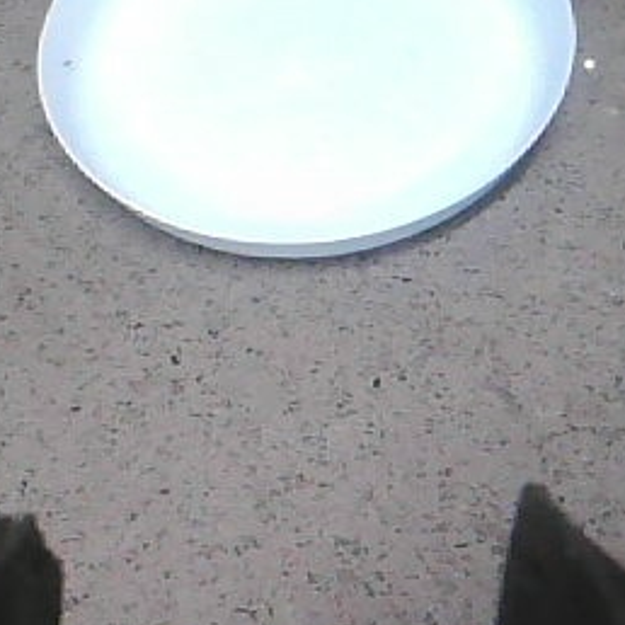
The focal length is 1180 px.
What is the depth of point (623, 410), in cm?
34.1
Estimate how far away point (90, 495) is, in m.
0.339
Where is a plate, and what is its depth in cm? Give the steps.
Location: (301, 59)
Opposite edges: (39, 60), (570, 60)
Apparent size = 570 - 39 = 531 px
Real size: about 18.2 cm
Depth = focal length * real size / apparent size = 1180 * 18.2 / 531 = 40.4 cm
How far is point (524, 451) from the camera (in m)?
0.336
